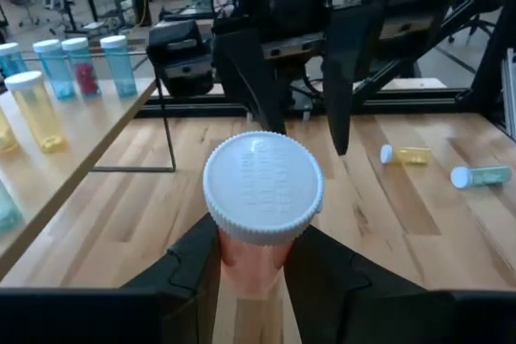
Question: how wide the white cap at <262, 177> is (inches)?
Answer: 1.0 inches

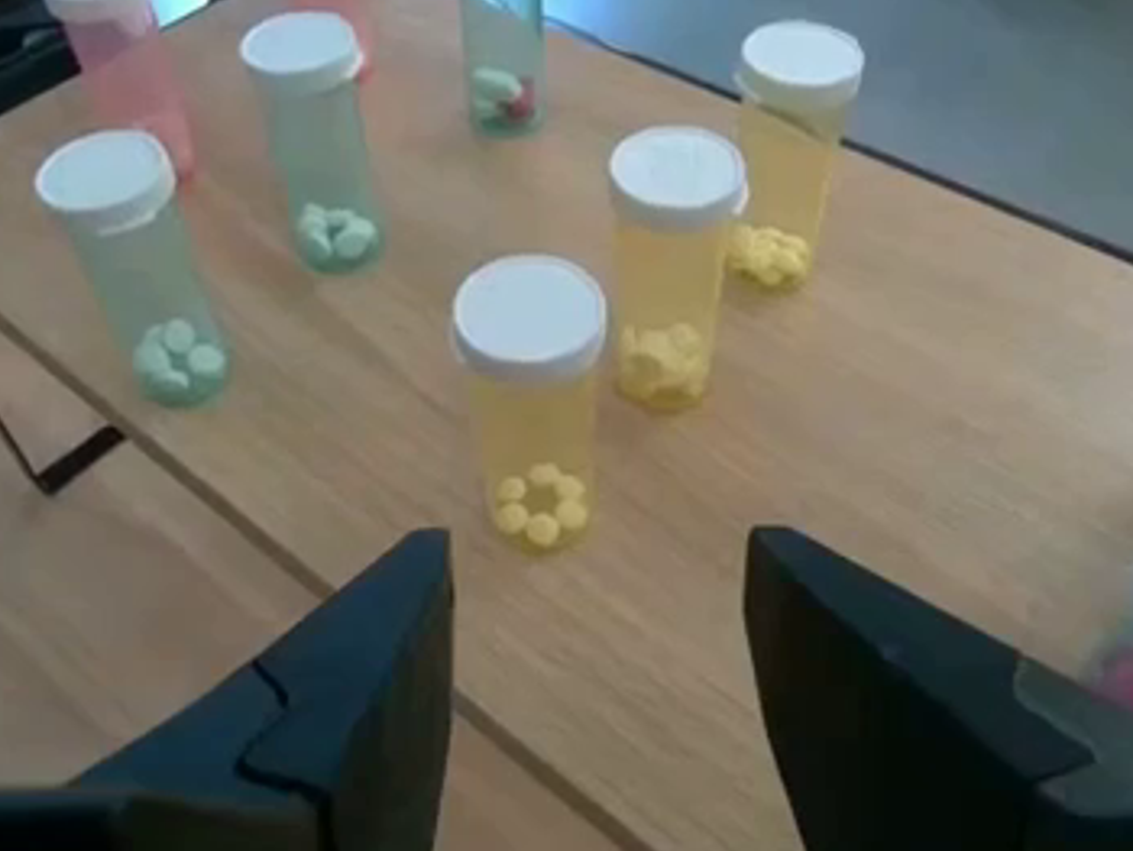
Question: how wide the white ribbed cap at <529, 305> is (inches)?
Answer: 1.0 inches

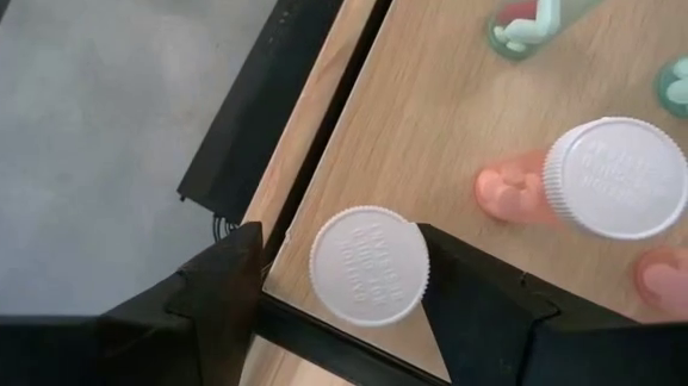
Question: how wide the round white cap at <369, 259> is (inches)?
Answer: 0.9 inches

